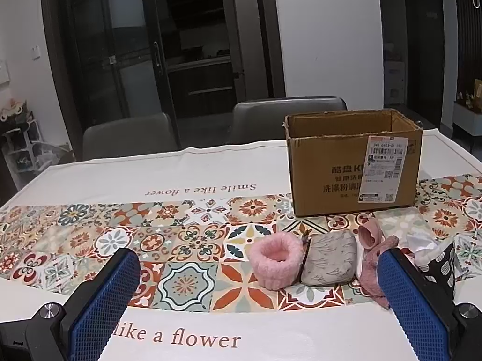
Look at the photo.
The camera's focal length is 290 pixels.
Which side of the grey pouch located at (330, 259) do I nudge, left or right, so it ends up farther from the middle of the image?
Left
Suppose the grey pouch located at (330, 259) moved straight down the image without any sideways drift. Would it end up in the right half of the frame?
Yes
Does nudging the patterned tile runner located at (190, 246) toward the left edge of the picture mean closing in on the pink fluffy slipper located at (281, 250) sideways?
No
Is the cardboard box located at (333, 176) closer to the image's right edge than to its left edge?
Yes
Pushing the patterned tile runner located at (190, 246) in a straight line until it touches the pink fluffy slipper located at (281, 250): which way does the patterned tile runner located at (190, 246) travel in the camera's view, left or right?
Right
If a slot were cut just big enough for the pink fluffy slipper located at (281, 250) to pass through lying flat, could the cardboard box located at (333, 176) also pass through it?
No
